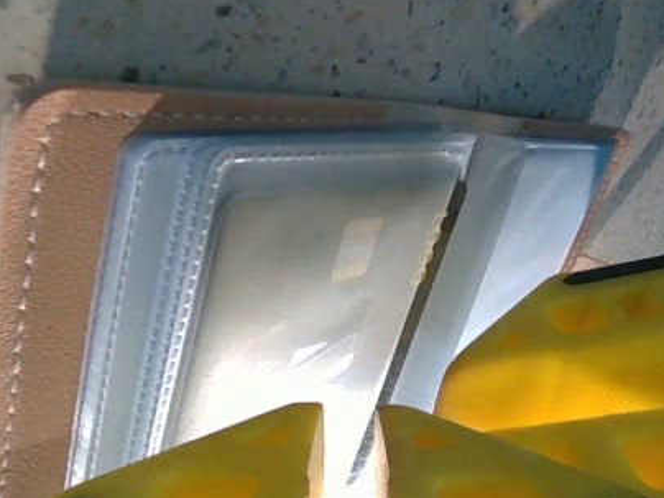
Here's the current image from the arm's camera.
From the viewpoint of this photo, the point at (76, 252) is 7.4 cm away.
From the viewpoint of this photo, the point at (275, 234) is 8.8 cm away.
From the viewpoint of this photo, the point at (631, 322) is 11.8 cm away.
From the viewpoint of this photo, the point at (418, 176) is 10.5 cm away.
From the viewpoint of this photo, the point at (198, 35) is 7.8 cm away.
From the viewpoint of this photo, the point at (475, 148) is 11.6 cm away.
